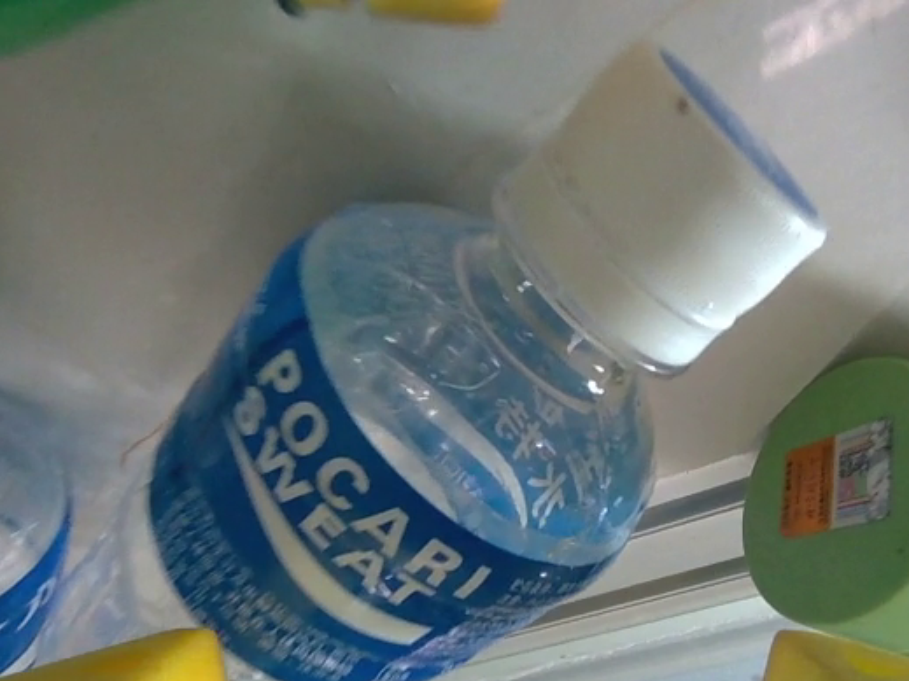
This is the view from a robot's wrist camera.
If you guide a person sharing the camera's view toward the green cap @ <902, 506> by clock directions, with 12 straight ahead, is it closer to 9 o'clock or 3 o'clock?
3 o'clock
If the green cap @ <902, 506> were nudged slightly to the left from the camera's view, would the green cap @ <902, 506> and the blue Pocari Sweat bottle @ <403, 506> end up closer together or further apart?
closer together
With only the camera's flash lighting them and equally reflective surfaces, which should I tell someone will look brighter, the green cap @ <902, 506> or the blue Pocari Sweat bottle @ <403, 506>?
the blue Pocari Sweat bottle
